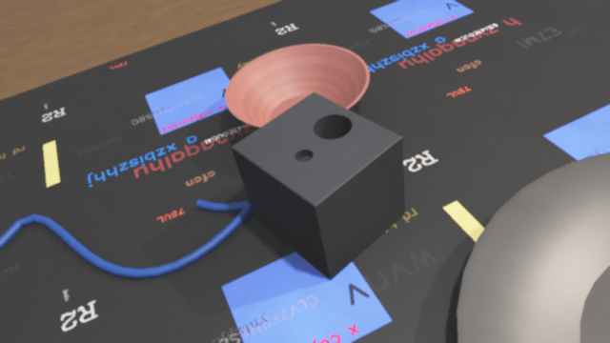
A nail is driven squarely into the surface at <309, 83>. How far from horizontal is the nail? 44°
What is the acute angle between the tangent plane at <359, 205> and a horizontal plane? 90°
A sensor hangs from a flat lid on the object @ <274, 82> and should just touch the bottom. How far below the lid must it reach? 28 mm
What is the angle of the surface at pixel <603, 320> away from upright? 90°
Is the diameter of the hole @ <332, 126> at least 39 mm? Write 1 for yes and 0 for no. 0
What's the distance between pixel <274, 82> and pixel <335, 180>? 165 mm
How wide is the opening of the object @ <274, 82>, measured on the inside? 94 mm
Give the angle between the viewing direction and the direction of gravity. 47°
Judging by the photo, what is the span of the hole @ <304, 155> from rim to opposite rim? 9 mm
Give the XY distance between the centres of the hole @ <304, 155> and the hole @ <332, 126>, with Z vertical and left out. 24 mm
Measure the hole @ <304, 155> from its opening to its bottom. 5 mm
